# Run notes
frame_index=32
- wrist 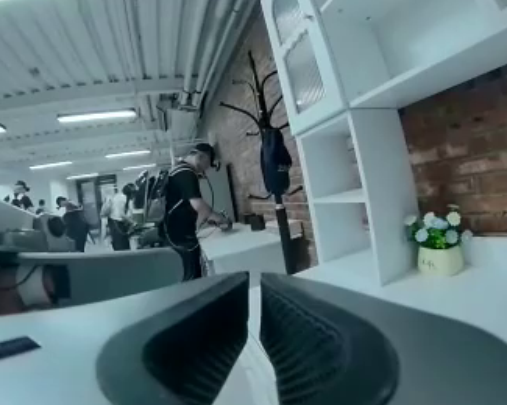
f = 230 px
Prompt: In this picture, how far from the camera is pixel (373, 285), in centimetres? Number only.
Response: 63

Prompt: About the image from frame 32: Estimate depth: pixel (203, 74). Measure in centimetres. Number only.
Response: 245

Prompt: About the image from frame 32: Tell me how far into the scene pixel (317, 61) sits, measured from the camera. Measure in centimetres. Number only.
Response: 62

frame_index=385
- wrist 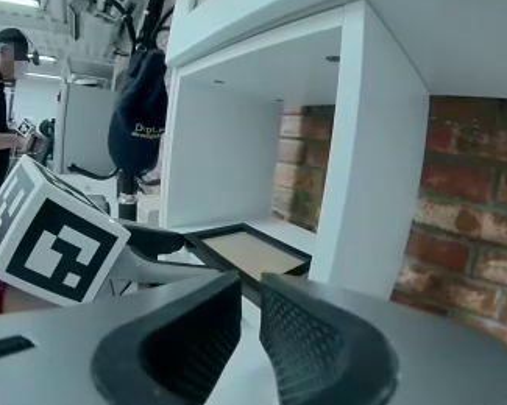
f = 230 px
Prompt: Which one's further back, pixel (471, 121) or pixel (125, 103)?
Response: pixel (125, 103)

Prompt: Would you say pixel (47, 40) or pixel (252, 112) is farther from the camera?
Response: pixel (47, 40)

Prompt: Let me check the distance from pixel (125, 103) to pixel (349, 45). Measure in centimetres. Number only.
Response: 46

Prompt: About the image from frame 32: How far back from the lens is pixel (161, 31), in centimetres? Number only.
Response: 202

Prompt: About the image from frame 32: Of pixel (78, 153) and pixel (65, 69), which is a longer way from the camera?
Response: pixel (78, 153)

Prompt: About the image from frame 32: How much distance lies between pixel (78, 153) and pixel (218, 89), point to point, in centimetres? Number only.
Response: 256

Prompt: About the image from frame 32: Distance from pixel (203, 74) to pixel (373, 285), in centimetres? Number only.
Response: 268

